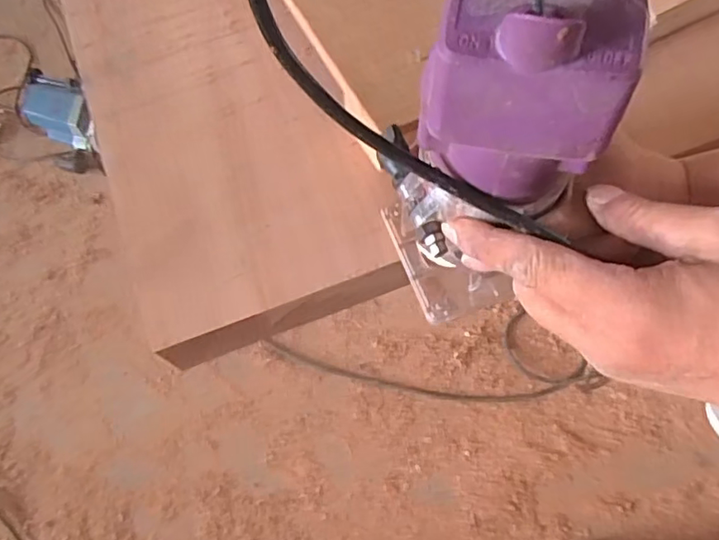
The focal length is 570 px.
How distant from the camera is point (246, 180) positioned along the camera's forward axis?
396 mm

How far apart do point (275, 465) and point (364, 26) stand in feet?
3.114

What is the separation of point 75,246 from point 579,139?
1318mm

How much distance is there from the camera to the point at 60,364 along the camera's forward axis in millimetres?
1206

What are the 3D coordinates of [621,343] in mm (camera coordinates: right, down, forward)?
(101, 29, 226)

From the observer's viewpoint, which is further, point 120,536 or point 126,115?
point 120,536

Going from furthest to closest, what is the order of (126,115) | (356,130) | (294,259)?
(126,115)
(294,259)
(356,130)

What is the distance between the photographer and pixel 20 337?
47.87 inches

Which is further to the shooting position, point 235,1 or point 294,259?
point 235,1

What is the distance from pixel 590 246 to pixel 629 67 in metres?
0.107

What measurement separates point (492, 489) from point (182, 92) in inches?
37.82

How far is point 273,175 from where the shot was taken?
396mm

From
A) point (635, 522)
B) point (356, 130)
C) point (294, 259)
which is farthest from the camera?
point (635, 522)

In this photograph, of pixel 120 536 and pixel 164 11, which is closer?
pixel 164 11

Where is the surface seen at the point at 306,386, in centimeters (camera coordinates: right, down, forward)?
(-11.2, 24.3, 119.2)

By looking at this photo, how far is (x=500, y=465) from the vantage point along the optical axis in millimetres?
1121

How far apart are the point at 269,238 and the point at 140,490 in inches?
37.56

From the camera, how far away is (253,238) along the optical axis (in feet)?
1.249

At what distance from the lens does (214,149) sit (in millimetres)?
403

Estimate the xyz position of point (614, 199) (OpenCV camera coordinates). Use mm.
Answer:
(115, -32, 266)

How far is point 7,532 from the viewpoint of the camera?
3.530 feet

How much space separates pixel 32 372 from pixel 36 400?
0.202 ft

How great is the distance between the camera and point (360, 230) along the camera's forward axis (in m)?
0.379
